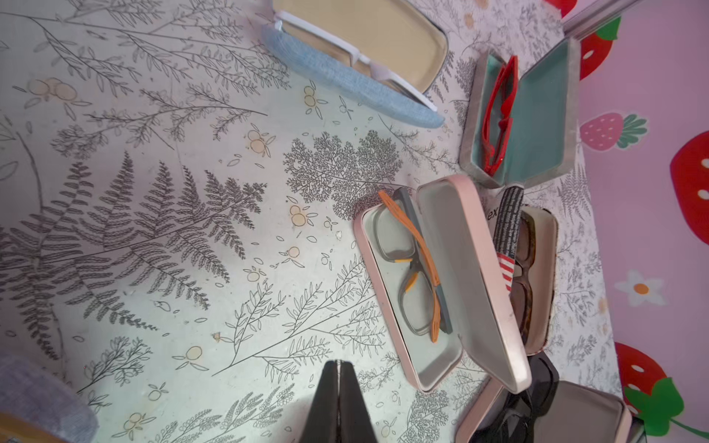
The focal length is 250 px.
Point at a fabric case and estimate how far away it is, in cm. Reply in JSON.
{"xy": [483, 334], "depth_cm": 20.1}
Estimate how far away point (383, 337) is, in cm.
22.5
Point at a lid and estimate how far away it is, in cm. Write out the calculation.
Position in the image: (454, 223)
Edge pixels: (438, 179), (507, 388)
Apparent size = √((507 − 438)² + (388 − 179)²) = 220 px
Actual size ≈ 16.4 cm
Depth = focal length × actual size ÷ apparent size = 250 × 16.4 ÷ 220 = 18.6 cm
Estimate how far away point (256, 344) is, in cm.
17.6
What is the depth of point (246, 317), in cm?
17.4
